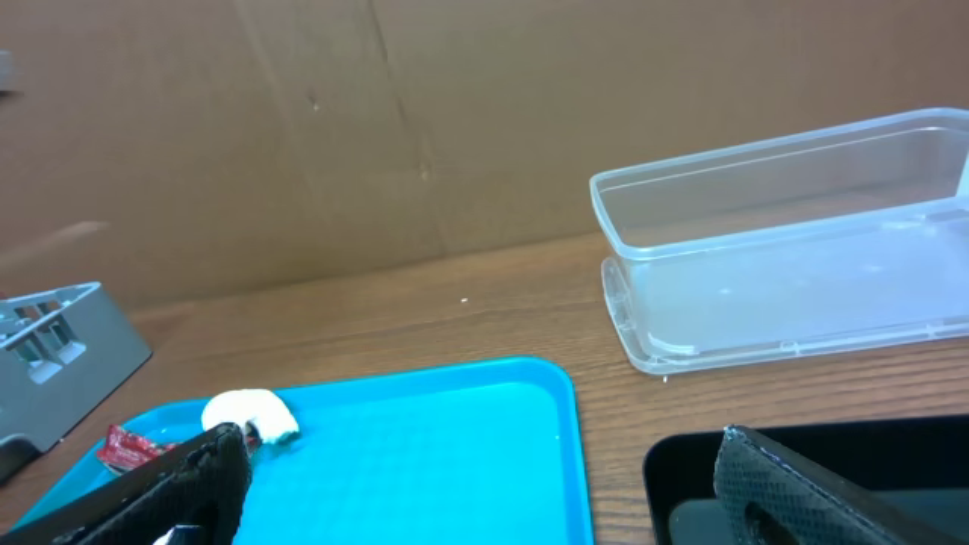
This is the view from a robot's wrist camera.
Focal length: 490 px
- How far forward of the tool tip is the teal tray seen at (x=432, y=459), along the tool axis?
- I'd say 18.4 cm.
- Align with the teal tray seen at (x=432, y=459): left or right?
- Left.
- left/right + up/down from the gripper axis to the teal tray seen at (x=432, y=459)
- Move the gripper 3.5 cm left and 19.0 cm down.
